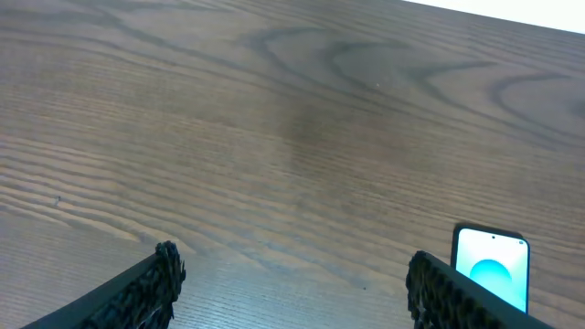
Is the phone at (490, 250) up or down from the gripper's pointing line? It's down.
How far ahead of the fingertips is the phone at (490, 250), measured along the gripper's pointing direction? 16.1 centimetres from the fingertips.
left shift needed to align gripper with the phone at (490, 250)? no
